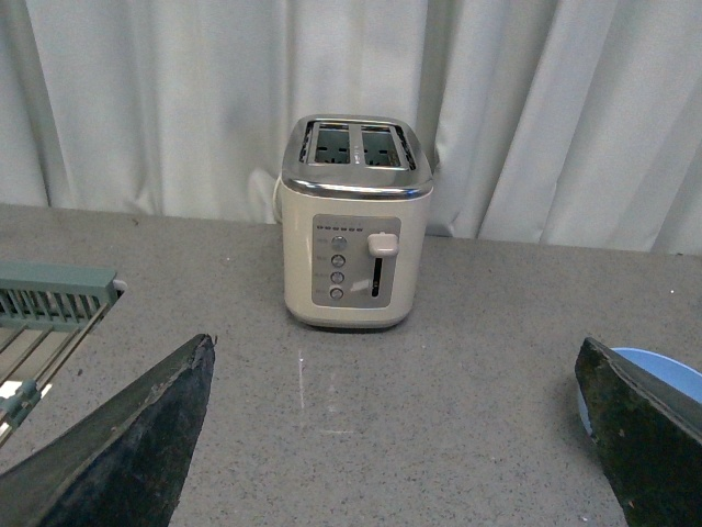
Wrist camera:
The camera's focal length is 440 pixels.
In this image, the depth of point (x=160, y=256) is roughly sixty-two centimetres.
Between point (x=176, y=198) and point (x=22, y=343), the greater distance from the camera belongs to point (x=176, y=198).
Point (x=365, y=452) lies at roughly thirty-seven centimetres from the camera.
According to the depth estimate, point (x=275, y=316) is fifty-two centimetres from the camera.
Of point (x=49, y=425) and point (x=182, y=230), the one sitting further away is point (x=182, y=230).
